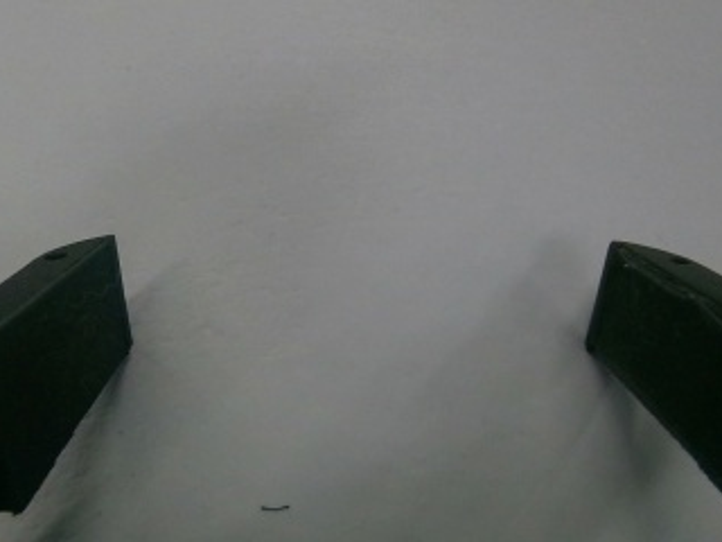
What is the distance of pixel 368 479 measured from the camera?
88 millimetres

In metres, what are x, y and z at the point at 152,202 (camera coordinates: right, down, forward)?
(-0.047, -0.016, 0.108)

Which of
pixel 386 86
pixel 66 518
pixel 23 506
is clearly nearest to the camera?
pixel 23 506

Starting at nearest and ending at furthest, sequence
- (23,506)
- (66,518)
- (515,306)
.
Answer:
(23,506) → (66,518) → (515,306)

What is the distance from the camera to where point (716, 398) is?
6.6cm

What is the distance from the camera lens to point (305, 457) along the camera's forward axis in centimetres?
8.9

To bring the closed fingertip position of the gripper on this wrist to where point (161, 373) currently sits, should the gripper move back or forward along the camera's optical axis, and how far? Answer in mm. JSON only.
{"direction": "back", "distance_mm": 19}

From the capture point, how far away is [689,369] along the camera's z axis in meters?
0.070

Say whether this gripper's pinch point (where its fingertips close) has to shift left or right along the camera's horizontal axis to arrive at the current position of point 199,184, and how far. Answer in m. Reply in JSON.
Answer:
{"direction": "left", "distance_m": 0.039}

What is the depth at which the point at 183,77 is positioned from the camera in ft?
0.404

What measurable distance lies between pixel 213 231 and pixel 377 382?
1.89 inches

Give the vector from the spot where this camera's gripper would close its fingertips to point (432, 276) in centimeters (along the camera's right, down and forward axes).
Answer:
(1.3, -0.1, -0.6)

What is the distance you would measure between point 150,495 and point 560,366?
8.1cm

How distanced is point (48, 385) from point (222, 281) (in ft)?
0.138

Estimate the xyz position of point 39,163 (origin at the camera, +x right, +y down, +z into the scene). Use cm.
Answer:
(-7.6, -2.5, 10.9)

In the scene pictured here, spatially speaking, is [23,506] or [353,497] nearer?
[23,506]

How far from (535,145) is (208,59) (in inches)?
3.41

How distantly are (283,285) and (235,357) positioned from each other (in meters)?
0.018

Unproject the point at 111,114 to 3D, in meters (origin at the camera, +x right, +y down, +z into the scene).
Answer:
(-0.062, -0.039, 0.117)

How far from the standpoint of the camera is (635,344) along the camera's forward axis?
8.0 centimetres

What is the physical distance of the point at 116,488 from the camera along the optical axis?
0.274ft

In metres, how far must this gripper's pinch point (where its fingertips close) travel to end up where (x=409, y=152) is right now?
0.033

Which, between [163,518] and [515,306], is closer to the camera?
[163,518]

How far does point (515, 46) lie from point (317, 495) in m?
0.124

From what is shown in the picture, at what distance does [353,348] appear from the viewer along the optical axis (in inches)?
3.85

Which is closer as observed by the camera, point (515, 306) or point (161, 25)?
point (515, 306)

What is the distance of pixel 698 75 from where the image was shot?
138mm
